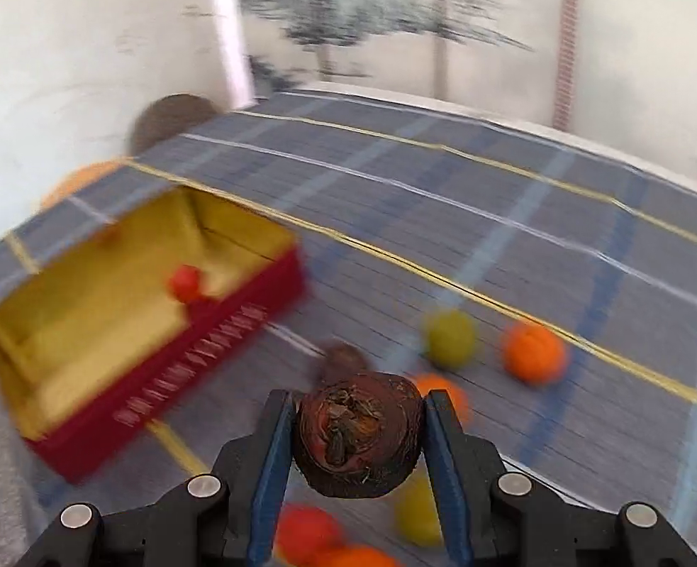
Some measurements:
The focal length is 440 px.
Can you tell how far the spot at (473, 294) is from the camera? 32.0 centimetres
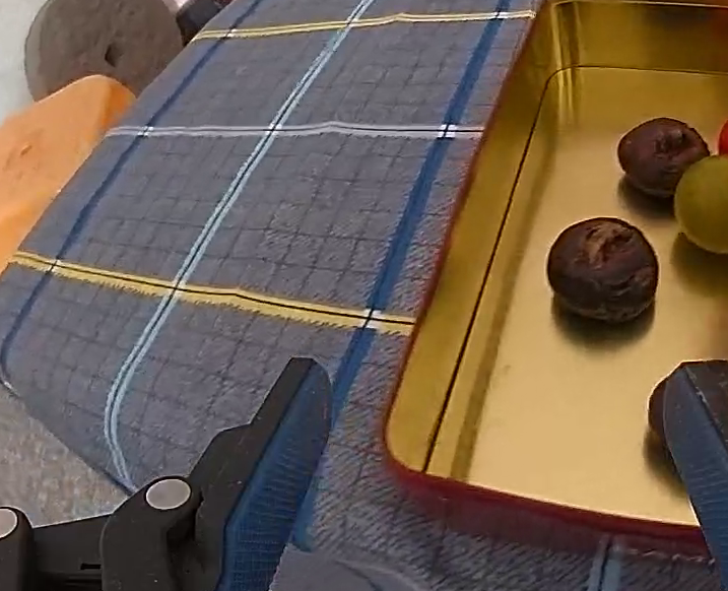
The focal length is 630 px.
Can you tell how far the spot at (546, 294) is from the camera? 22.6 centimetres
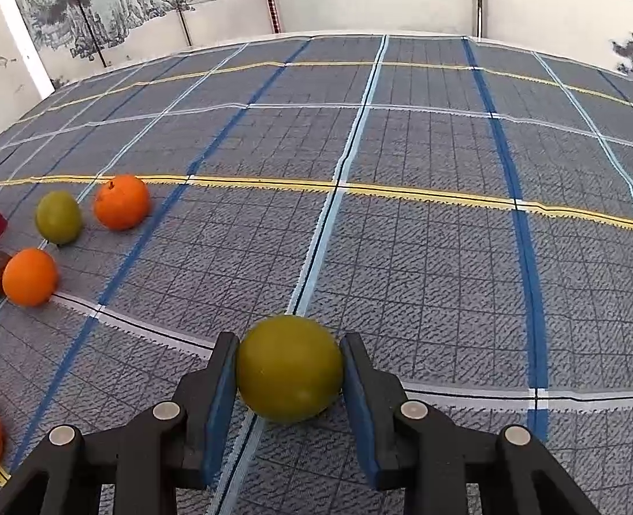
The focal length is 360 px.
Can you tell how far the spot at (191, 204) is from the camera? 21.1 centimetres
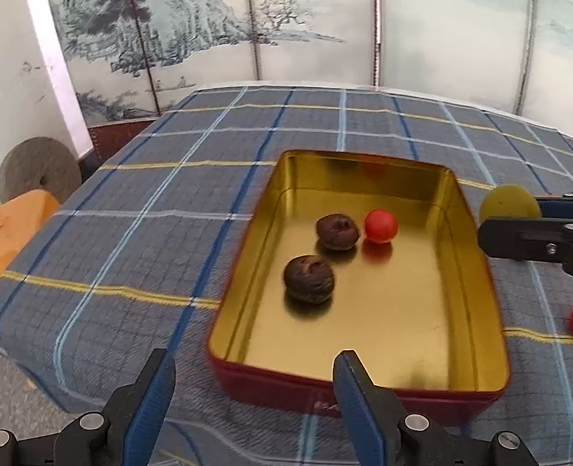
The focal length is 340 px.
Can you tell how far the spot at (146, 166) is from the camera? 43.4 centimetres
